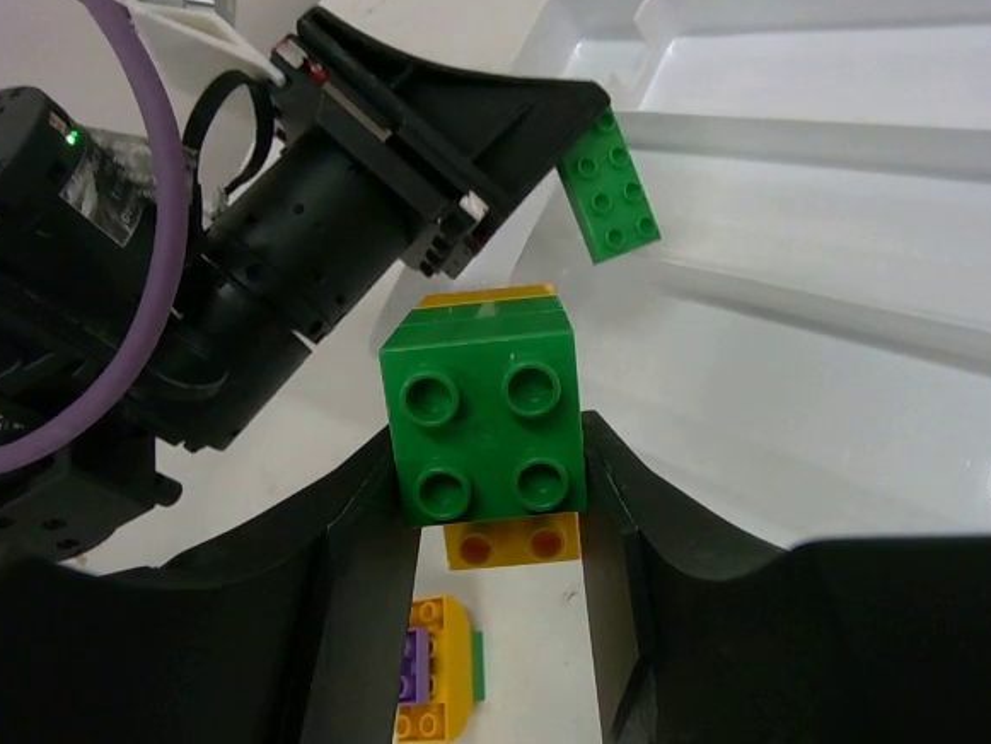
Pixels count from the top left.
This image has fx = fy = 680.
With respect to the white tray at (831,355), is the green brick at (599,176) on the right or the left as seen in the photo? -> left
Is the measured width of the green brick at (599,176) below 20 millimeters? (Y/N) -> N
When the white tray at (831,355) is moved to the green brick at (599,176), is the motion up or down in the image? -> up
